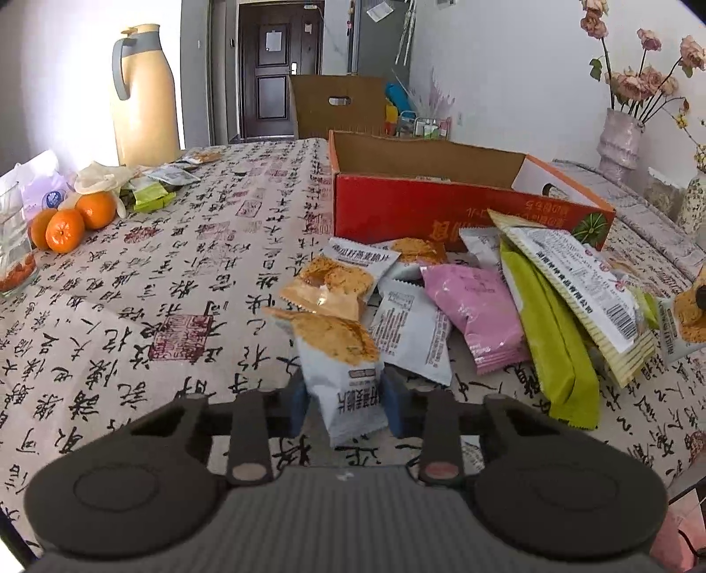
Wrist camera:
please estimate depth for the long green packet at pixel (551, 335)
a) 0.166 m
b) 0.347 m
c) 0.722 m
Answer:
a
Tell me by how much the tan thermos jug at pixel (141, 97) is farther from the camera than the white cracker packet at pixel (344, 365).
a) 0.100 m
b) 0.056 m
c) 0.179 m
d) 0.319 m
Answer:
d
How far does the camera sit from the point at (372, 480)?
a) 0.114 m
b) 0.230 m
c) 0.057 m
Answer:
c
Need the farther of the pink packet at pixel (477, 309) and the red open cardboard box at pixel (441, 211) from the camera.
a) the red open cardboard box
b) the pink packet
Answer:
a
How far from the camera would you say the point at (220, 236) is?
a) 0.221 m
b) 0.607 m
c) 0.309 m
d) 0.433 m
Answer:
c
